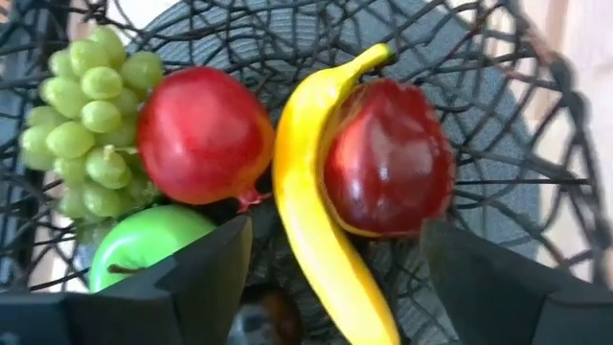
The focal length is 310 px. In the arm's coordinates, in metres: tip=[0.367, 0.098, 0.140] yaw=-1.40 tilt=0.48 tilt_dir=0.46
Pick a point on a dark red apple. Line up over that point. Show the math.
Dark red apple: pixel (388, 164)
Where the gripper would land: (344, 223)
Offset right in the picture ≈ 0.022 m
Offset up in the picture ≈ 0.030 m
Picture right, in the arm's axes = (cos(yaw), sin(yaw)) = (cos(-1.40), sin(-1.40)) = (0.170, -0.985)
Picture up, in the arm's axes = (-sin(yaw), cos(yaw)) = (0.985, 0.170)
Move = offset right × picture right + offset up × picture up = 0.022 × (0.170, -0.985) + 0.030 × (0.985, 0.170) = (0.033, -0.017) m
Goal = tip + move = (0.367, 0.098) + (0.033, -0.017) = (0.400, 0.081) m
Distance to move = √(0.033² + (-0.017)²) = 0.037 m
Lined up before moving (within 0.02 m)? 0.037 ≥ 0.02, so no
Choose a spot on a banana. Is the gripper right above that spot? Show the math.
Banana: pixel (332, 266)
Where the gripper would land: (344, 223)
Offset right in the picture ≈ -0.009 m
Offset up in the picture ≈ -0.026 m
Picture right, in the arm's axes = (cos(yaw), sin(yaw)) = (cos(-1.40), sin(-1.40)) = (0.170, -0.985)
Picture up, in the arm's axes = (-sin(yaw), cos(yaw)) = (0.985, 0.170)
Move = offset right × picture right + offset up × picture up = -0.009 × (0.170, -0.985) + (-0.026) × (0.985, 0.170) = (-0.027, 0.004) m
Goal = tip + move = (0.367, 0.098) + (-0.027, 0.004) = (0.340, 0.102) m
Distance to move = √((-0.027)² + 0.004²) = 0.027 m
Lined up (within 0.02 m)? 0.027 ≥ 0.02, so no
